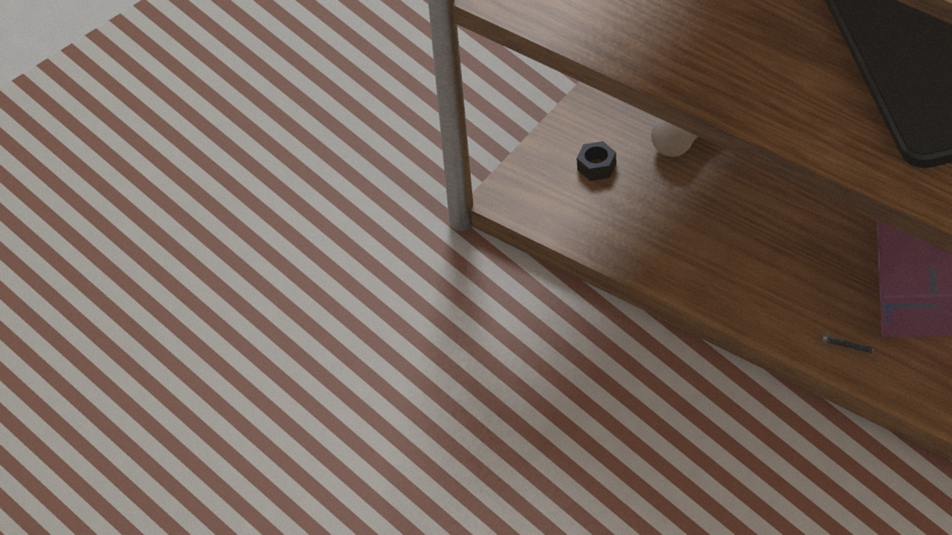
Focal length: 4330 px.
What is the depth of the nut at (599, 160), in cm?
199.8
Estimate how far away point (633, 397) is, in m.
1.921
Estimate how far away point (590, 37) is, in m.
1.872
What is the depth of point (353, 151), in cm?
203.5
